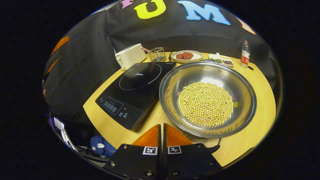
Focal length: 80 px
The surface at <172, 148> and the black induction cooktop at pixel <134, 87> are 23 centimetres apart.
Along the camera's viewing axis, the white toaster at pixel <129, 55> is 46 centimetres out.
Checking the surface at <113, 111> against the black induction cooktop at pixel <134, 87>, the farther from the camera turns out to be the black induction cooktop at pixel <134, 87>.
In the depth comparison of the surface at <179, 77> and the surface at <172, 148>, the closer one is the surface at <172, 148>.
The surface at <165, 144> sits 7 centimetres from the camera.
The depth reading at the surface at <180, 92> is 24 centimetres.
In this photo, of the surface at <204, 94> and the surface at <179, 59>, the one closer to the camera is the surface at <204, 94>.
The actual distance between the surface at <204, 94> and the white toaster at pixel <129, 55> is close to 50 centimetres.
